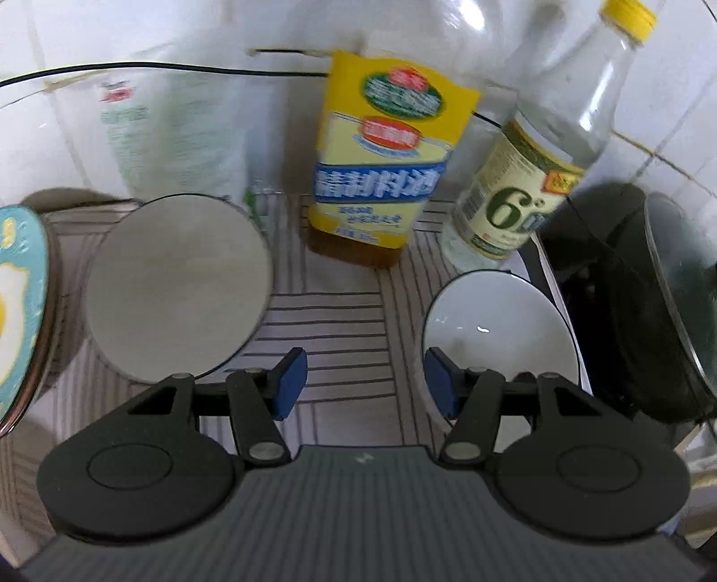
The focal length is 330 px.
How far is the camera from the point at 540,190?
183 mm

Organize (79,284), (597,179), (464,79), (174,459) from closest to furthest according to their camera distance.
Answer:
(174,459), (464,79), (79,284), (597,179)

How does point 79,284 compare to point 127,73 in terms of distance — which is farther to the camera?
point 79,284

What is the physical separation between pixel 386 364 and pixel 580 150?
0.628ft

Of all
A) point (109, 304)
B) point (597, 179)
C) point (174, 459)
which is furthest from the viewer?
point (597, 179)

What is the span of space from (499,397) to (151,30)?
0.830ft

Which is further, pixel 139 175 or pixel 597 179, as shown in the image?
pixel 597 179

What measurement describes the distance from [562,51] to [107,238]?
1.063 ft

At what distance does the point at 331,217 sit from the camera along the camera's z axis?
0.708 feet

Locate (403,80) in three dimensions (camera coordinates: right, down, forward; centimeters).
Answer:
(1.9, -8.6, 12.6)

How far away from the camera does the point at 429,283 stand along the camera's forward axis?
26.6cm

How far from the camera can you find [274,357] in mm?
215

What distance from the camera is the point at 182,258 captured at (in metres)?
0.191

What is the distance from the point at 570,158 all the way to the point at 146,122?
255 mm

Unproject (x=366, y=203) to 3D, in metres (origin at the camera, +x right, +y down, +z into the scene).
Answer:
(0.005, -0.046, 0.199)

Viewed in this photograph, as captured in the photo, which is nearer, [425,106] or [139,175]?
[425,106]

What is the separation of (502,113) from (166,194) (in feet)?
0.837

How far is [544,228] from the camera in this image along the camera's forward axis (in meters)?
0.391

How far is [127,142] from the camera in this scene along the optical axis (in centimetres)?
16.0

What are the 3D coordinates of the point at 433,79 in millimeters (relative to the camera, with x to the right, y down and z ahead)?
(32, -86, 124)

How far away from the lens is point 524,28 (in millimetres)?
159

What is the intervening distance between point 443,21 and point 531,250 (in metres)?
0.262

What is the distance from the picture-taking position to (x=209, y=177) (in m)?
0.192
